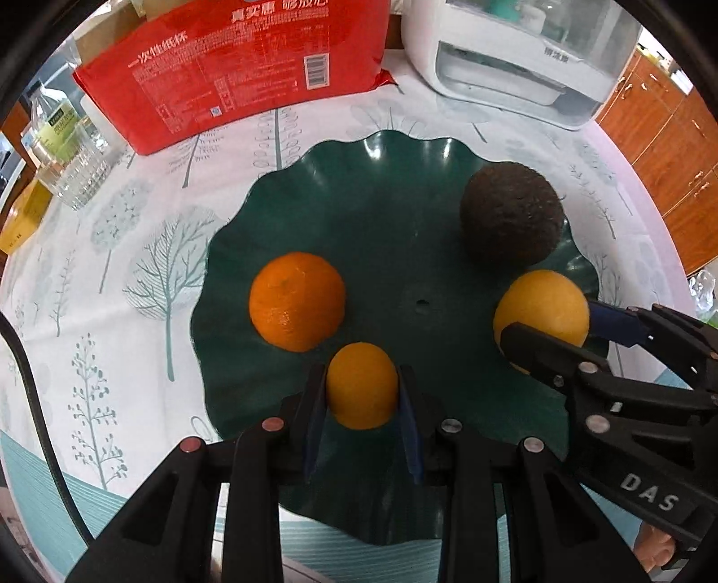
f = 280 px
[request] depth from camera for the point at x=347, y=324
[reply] 14.2 cm
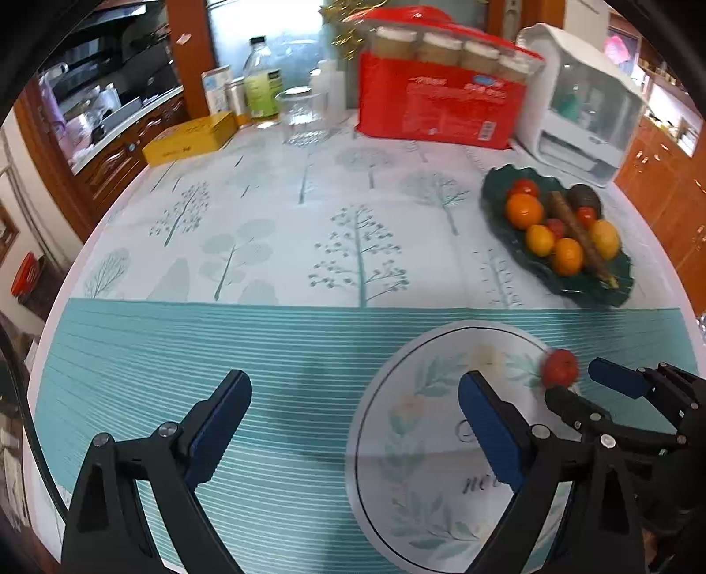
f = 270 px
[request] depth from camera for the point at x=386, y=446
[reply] 15.5 cm
